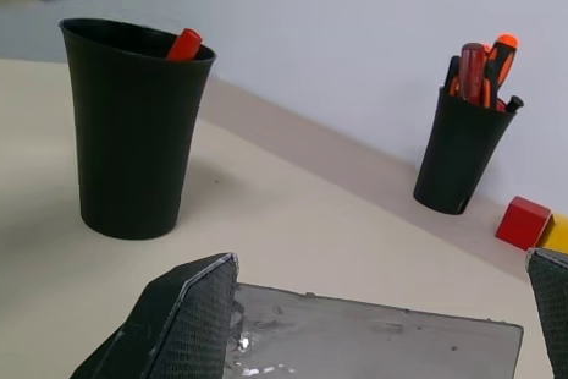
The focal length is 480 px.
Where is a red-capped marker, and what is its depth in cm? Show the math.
Location: (185, 43)
Edge pixels: (178, 61), (195, 30)
Size in the image = √((195 - 178)² + (61 - 30)²) = 35 px
True size ≈ 1.9 cm
Depth = focal length · true size / size in the image = 480 · 1.9 / 35 = 26.1 cm
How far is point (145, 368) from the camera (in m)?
0.06
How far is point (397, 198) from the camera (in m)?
0.51
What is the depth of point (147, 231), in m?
0.30
